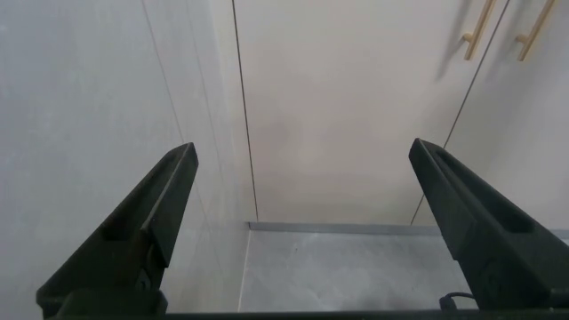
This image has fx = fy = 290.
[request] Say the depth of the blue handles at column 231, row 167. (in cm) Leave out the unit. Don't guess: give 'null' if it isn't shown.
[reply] null
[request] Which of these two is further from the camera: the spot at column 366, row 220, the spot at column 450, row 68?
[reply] spot at column 366, row 220
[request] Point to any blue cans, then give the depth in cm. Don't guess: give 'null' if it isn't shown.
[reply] null
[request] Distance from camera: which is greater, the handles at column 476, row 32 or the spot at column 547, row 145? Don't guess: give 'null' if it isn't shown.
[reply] spot at column 547, row 145
